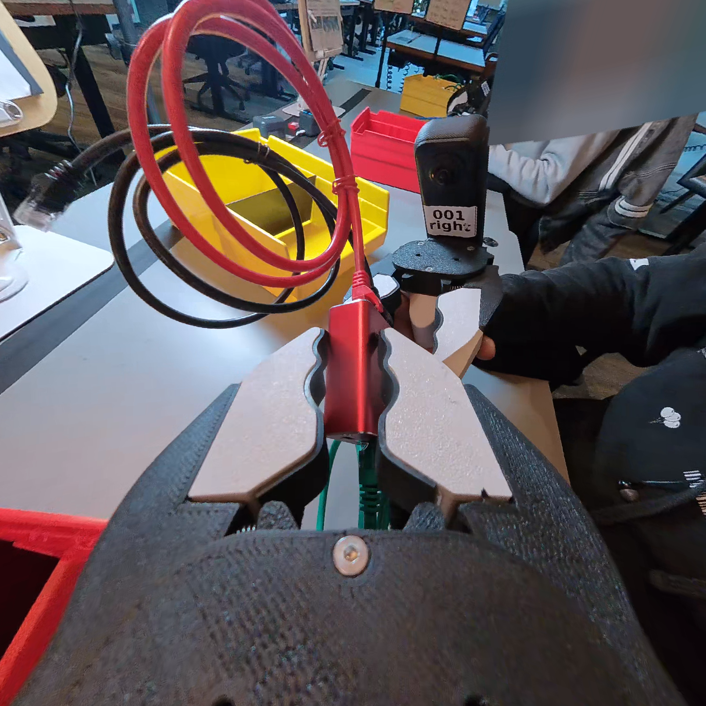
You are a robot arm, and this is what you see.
- point-to-point distance the seated person at 573,172–the table at 114,382 (centimetres): 106
- the seated person at 573,172 range from camera (centimetres): 77
- which farther the small red metal switch at 351,366 or the table at 114,382: table
- farther from viewpoint the spot at 635,601 vs the spot at 693,184: spot at 693,184
- farther from camera (the spot at 253,63 vs the yellow divided bin at 369,207): spot at 253,63
- camera depth of the spot at 705,570 (centimetres): 20
